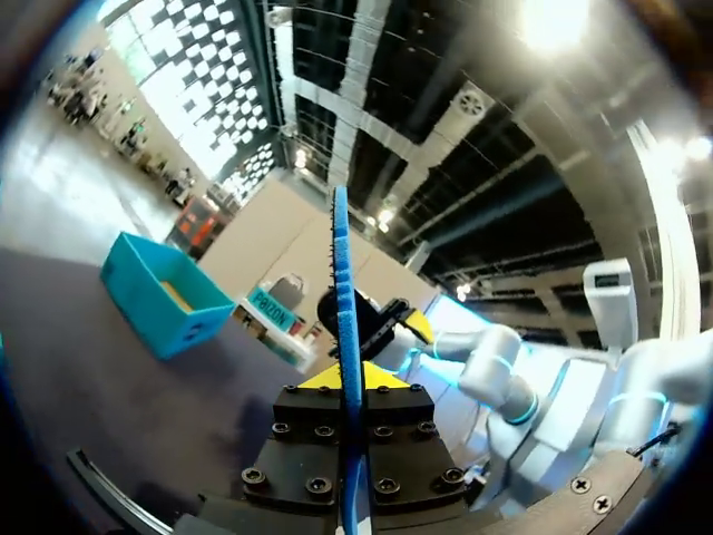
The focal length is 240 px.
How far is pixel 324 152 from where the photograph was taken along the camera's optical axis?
21.704ft

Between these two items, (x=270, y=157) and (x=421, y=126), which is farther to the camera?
(x=270, y=157)

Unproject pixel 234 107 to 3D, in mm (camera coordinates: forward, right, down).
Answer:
(5204, -3682, -5082)

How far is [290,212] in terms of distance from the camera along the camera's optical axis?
2636 mm

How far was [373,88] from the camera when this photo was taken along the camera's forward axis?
378.6 cm

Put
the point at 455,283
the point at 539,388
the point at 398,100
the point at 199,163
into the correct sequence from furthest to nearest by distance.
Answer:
the point at 455,283 → the point at 199,163 → the point at 398,100 → the point at 539,388

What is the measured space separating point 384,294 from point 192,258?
11.292ft

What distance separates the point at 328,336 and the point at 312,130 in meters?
6.360

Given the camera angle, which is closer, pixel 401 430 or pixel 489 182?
pixel 401 430

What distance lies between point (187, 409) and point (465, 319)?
208.8 centimetres

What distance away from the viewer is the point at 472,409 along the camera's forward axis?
87.86 inches

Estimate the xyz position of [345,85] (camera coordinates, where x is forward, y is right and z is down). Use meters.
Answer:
(3.822, -0.182, -3.977)

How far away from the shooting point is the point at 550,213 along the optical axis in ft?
10.741

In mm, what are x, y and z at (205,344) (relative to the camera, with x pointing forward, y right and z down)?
(588, -452, 218)

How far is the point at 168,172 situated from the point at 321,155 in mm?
4826

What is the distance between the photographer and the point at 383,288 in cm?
236.9

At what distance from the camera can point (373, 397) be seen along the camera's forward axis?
81mm

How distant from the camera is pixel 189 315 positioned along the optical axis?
0.391 meters

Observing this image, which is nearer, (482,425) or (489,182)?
(482,425)

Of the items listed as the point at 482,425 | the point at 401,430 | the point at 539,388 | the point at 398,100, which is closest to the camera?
the point at 401,430

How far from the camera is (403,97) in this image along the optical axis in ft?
11.824

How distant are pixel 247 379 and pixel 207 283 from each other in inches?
14.16

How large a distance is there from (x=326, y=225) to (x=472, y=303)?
6.319 m
